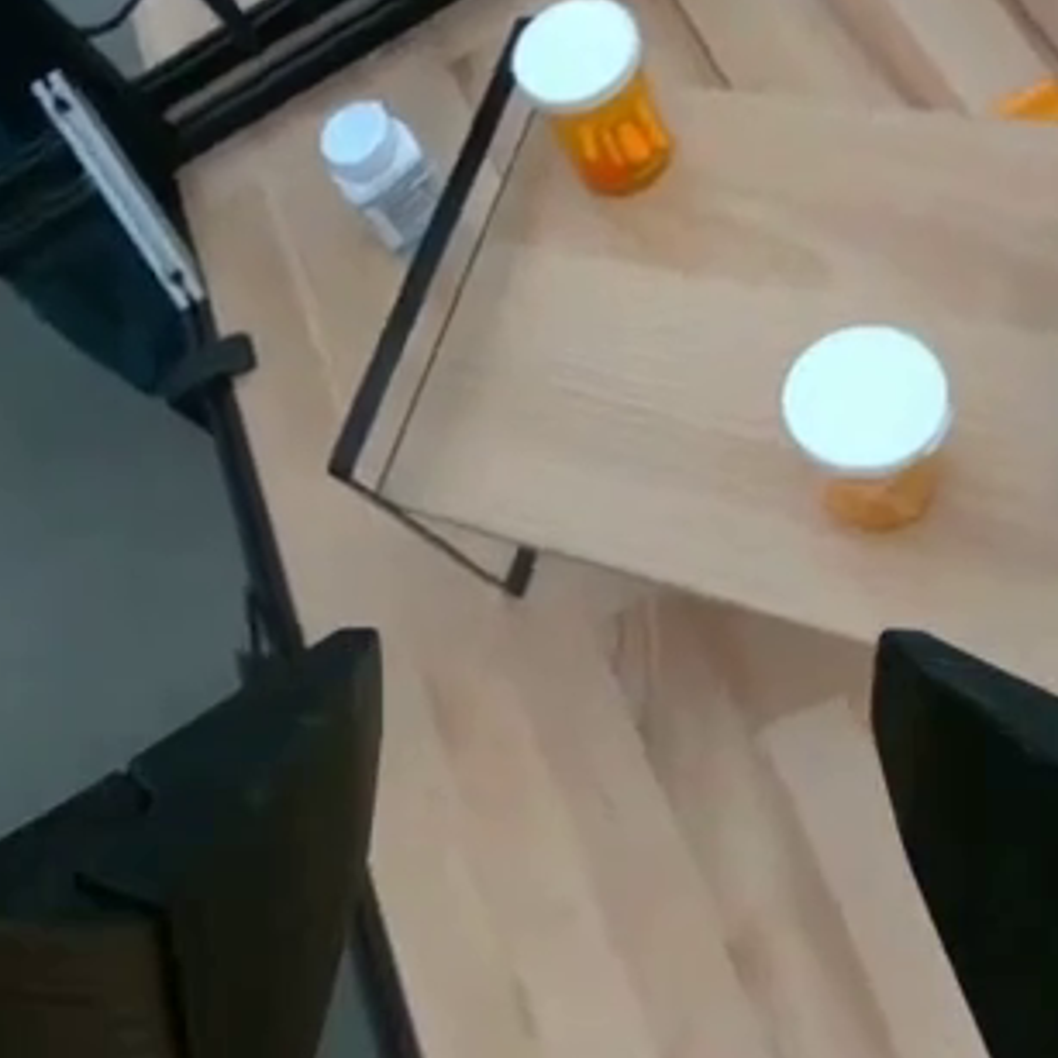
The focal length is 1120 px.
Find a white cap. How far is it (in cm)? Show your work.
Position in the image: (863, 387)
Endpoints: (784, 403), (949, 403)
Size in pixels = 949 - 784 = 165 px
Actual size ≈ 4.4 cm
Depth = focal length × actual size / size in pixels = 1120 × 4.4 / 165 = 29.9 cm
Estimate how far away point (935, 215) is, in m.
0.394
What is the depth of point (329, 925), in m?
0.087
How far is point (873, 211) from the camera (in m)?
0.403
